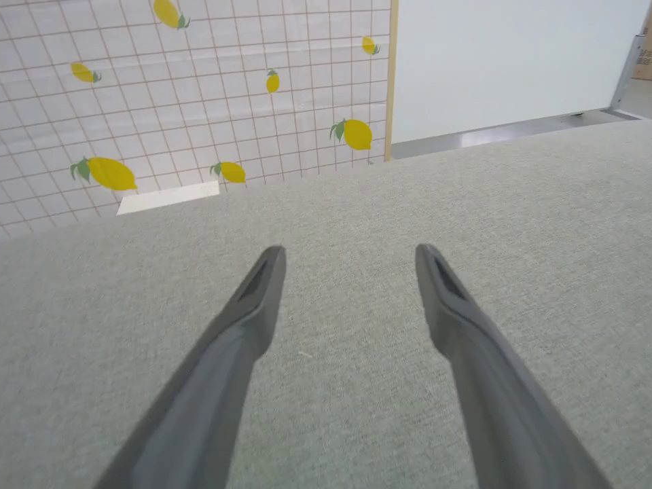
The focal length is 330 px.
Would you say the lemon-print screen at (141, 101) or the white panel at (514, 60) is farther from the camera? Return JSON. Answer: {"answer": "white panel"}
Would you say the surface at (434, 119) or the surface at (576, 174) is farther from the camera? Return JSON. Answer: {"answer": "surface at (434, 119)"}
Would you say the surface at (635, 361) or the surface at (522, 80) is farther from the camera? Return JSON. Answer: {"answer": "surface at (522, 80)"}
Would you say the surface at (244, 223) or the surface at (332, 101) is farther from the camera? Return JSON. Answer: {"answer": "surface at (332, 101)"}
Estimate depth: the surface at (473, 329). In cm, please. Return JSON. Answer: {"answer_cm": 7.2}
